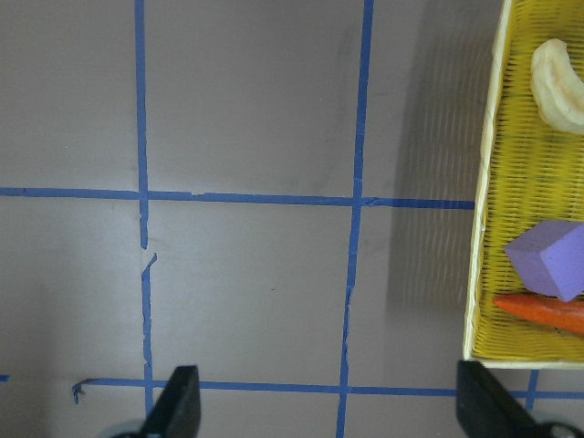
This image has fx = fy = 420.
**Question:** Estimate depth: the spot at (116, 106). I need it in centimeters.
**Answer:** Maybe 46.6 cm.

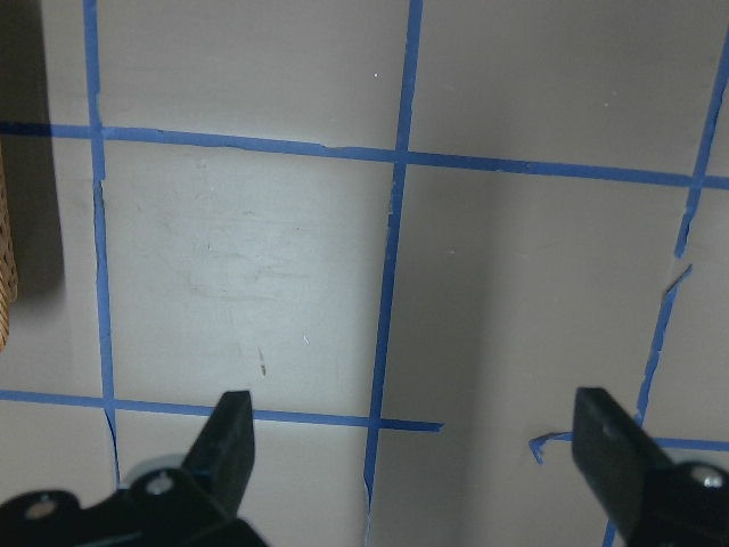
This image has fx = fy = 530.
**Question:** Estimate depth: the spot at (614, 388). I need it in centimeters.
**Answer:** Maybe 47.8 cm.

